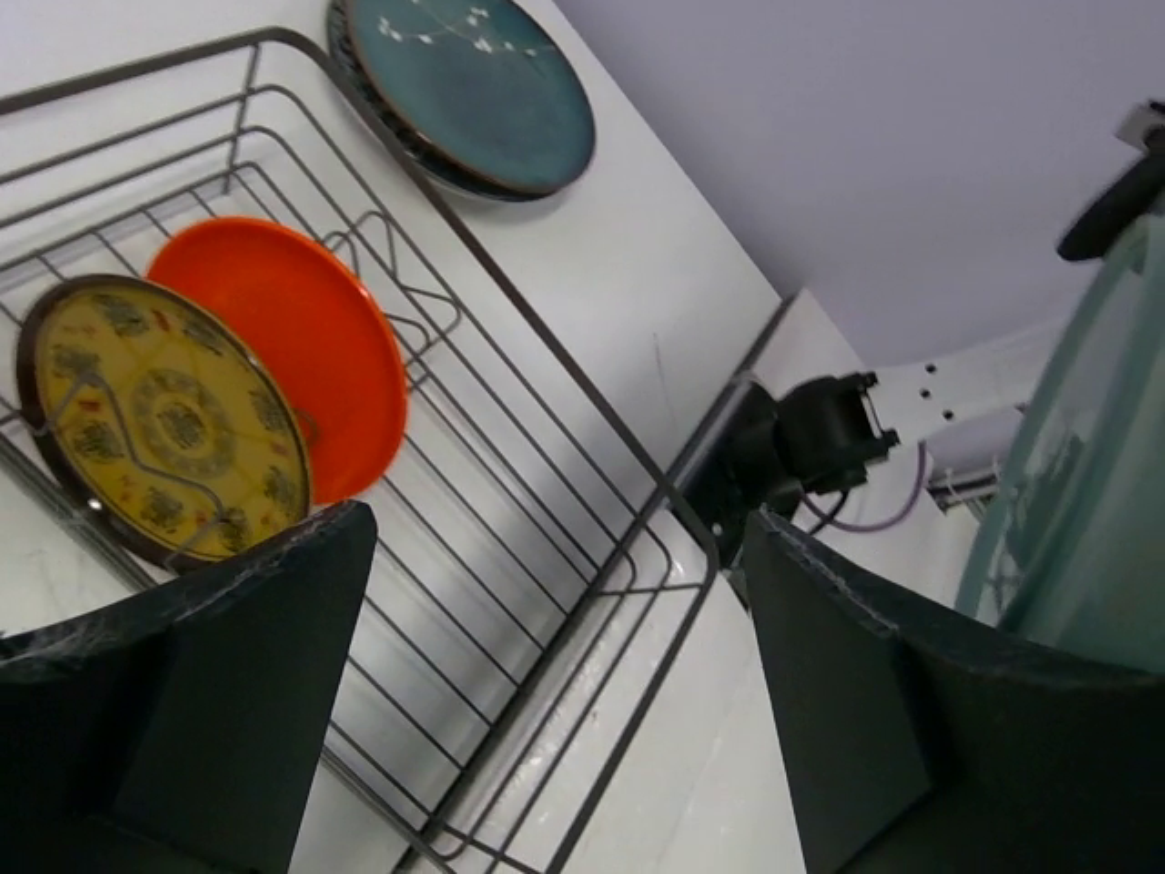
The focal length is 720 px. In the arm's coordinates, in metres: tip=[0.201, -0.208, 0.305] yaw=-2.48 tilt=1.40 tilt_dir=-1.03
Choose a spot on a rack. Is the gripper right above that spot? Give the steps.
Rack: pixel (547, 547)
Where the gripper would land: (239, 686)
Offset right in the picture ≈ 0.181 m
Offset up in the picture ≈ 0.112 m
Picture right, in the arm's axes = (cos(yaw), sin(yaw)) = (cos(-2.48), sin(-2.48)) = (-0.789, -0.614)
Picture up, in the arm's axes = (-sin(yaw), cos(yaw)) = (0.614, -0.789)
Move = offset right × picture right + offset up × picture up = 0.181 × (-0.789, -0.614) + 0.112 × (0.614, -0.789) = (-0.074, -0.200) m
New position = tip + move = (0.201, -0.208) + (-0.074, -0.200) = (0.127, -0.408) m
Distance to move = √((-0.074)² + (-0.200)²) = 0.213 m
Lined up (within 0.02 m)? 0.213 ≥ 0.02, so no
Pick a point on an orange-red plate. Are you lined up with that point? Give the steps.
Orange-red plate: pixel (293, 348)
Where the gripper would land: (239, 686)
Offset right in the picture ≈ -0.026 m, ignoring height (the point only appears right of the landing spot because of the viewpoint)
Offset up in the picture ≈ 0.147 m
Picture right, in the arm's axes = (cos(yaw), sin(yaw)) = (cos(-2.48), sin(-2.48)) = (-0.789, -0.614)
Picture up, in the arm's axes = (-sin(yaw), cos(yaw)) = (0.614, -0.789)
Move = offset right × picture right + offset up × picture up = -0.026 × (-0.789, -0.614) + 0.147 × (0.614, -0.789) = (0.111, -0.100) m
New position = tip + move = (0.201, -0.208) + (0.111, -0.100) = (0.312, -0.308) m
Distance to move = √(0.111² + (-0.100)²) = 0.149 m
Lined up (within 0.02 m)? 0.149 ≥ 0.02, so no
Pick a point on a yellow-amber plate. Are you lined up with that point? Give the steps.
Yellow-amber plate: pixel (157, 417)
Where the gripper would land: (239, 686)
Offset right in the picture ≈ -0.073 m
Offset up in the picture ≈ 0.102 m
Picture right, in the arm's axes = (cos(yaw), sin(yaw)) = (cos(-2.48), sin(-2.48)) = (-0.789, -0.614)
Picture up, in the arm's axes = (-sin(yaw), cos(yaw)) = (0.614, -0.789)
Move = offset right × picture right + offset up × picture up = -0.073 × (-0.789, -0.614) + 0.102 × (0.614, -0.789) = (0.120, -0.036) m
New position = tip + move = (0.201, -0.208) + (0.120, -0.036) = (0.321, -0.244) m
Distance to move = √(0.120² + (-0.036)²) = 0.125 m
Lined up (within 0.02 m)? 0.125 ≥ 0.02, so no
